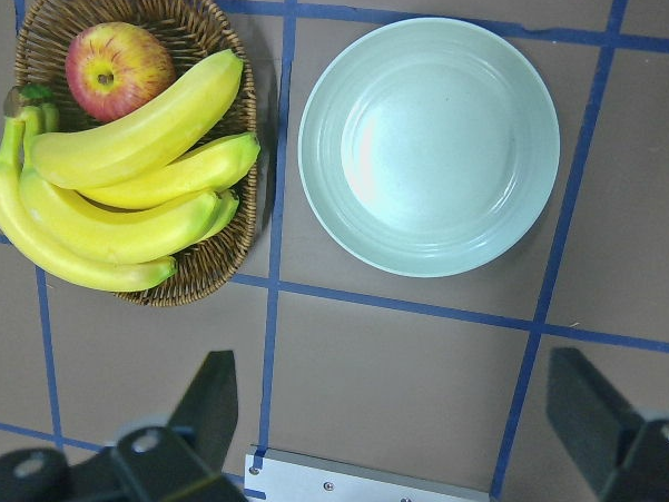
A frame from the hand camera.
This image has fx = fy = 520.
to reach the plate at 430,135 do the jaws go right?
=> yes
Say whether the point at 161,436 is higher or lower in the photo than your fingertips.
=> lower
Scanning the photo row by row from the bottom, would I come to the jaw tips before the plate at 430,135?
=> yes
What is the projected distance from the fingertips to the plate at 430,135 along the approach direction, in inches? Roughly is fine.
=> 11in
